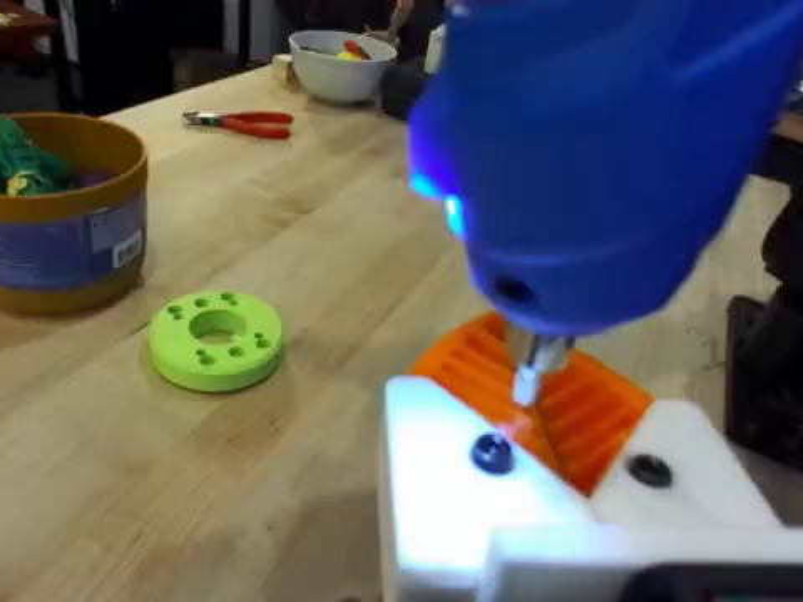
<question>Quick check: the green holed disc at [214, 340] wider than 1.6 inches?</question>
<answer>yes</answer>
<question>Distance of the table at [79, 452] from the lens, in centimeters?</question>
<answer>33.7 centimeters</answer>
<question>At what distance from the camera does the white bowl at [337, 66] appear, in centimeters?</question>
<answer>80.2 centimeters</answer>
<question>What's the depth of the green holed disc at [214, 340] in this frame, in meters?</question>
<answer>0.420 meters</answer>
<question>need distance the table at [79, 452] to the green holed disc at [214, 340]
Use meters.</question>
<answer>0.115 meters</answer>
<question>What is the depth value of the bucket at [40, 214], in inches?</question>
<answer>14.5 inches</answer>
